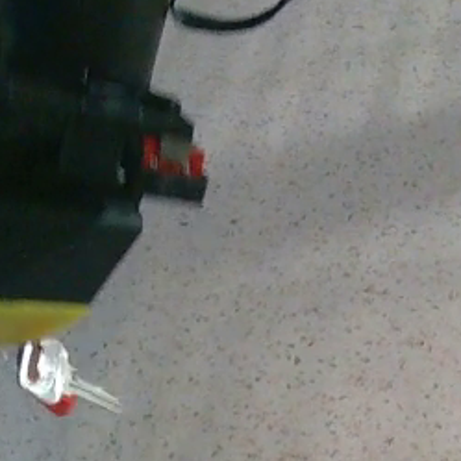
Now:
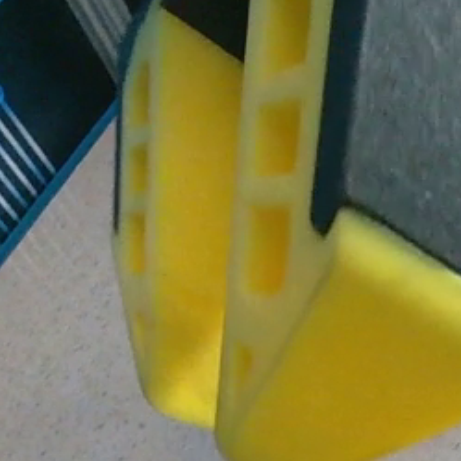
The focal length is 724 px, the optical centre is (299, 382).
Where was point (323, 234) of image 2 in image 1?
moved
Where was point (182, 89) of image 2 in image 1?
out of view
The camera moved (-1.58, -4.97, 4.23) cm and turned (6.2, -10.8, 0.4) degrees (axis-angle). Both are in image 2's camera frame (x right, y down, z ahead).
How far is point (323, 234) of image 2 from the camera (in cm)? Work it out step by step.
Same point in image 1: it moved, so can't triangulate
Depth ≈ 6.6 cm
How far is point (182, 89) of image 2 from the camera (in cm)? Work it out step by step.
Same point in image 1: out of view, so can't triangulate
Depth ≈ 10.9 cm
